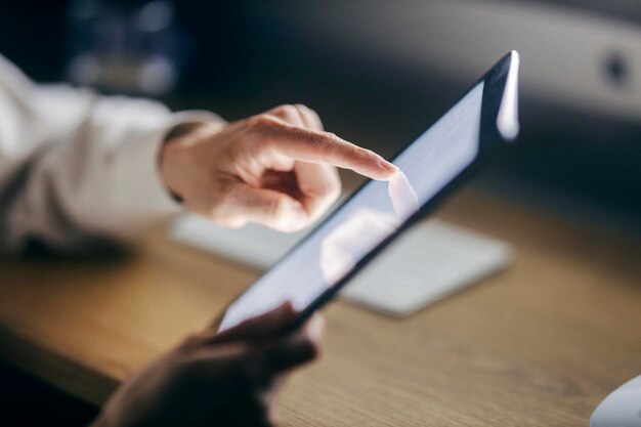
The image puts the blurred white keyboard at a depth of 88 cm.
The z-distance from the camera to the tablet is 64 cm.
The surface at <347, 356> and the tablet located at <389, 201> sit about 17 cm from each other.
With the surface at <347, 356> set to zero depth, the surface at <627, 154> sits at 31 cm.
